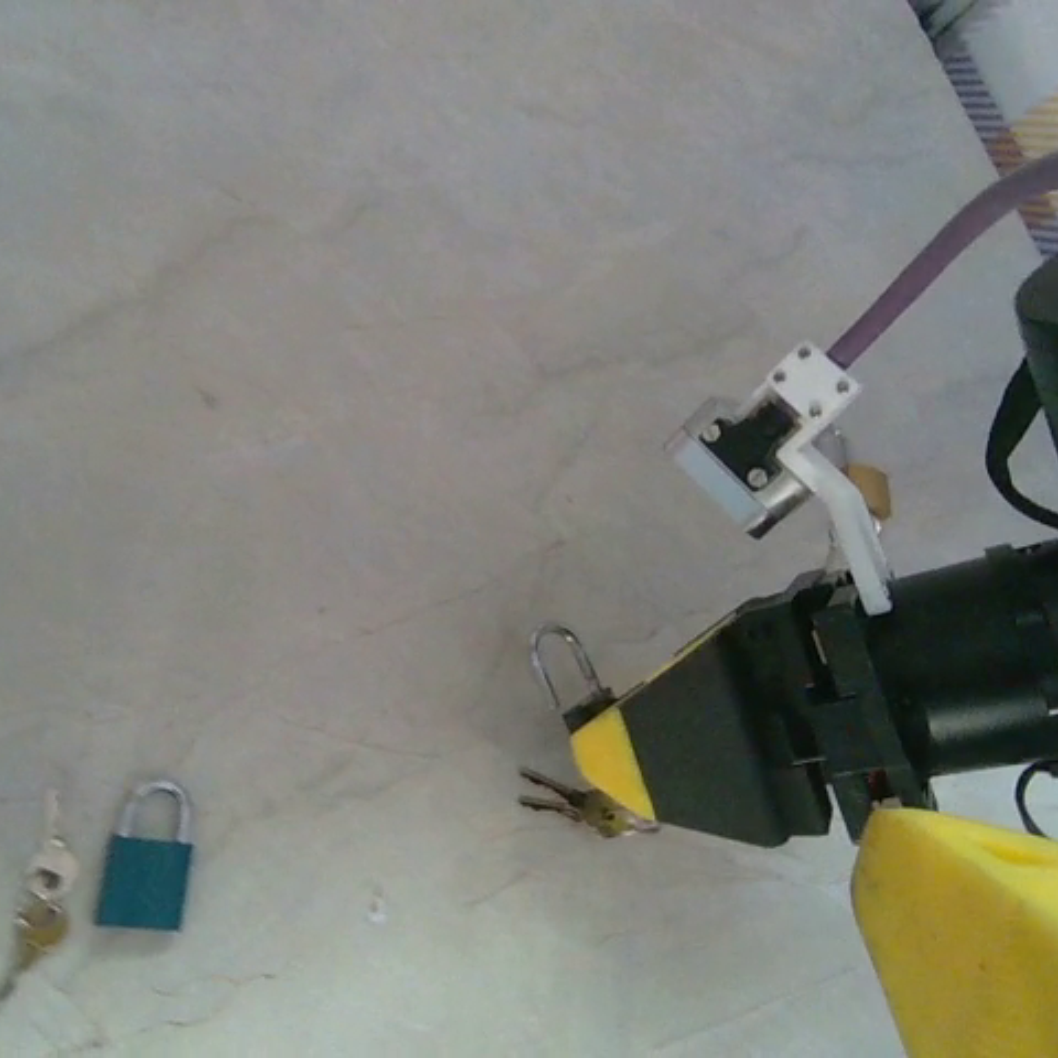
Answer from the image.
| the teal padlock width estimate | 0.9 inches |
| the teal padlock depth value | 9.8 inches |
